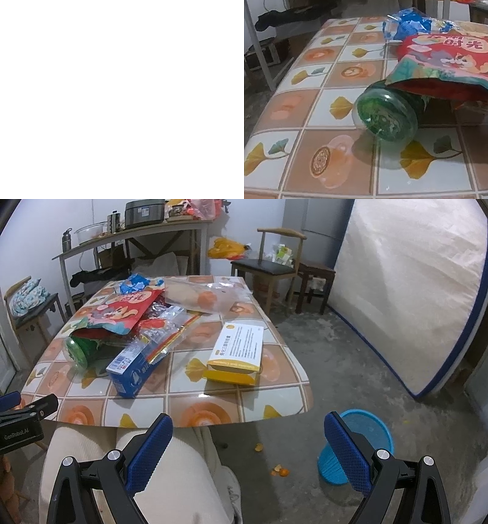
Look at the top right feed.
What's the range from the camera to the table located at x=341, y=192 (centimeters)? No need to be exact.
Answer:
Looks like 20 centimeters.
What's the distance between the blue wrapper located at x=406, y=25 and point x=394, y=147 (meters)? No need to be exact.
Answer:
I get 0.26 meters.
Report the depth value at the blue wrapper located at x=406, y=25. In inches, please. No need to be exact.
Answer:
16 inches, roughly.
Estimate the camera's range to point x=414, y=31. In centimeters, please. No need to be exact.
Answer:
41 centimeters or so.
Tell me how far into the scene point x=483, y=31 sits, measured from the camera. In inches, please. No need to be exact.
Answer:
Around 22 inches.
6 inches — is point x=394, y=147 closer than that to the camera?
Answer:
no
